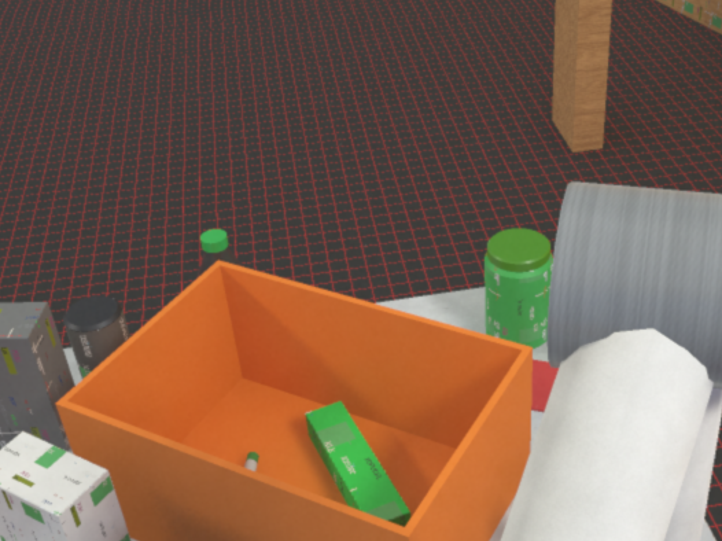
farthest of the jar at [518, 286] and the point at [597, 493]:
jar at [518, 286]
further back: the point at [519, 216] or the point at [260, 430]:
point at [519, 216]
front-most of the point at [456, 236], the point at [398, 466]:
point at [398, 466]
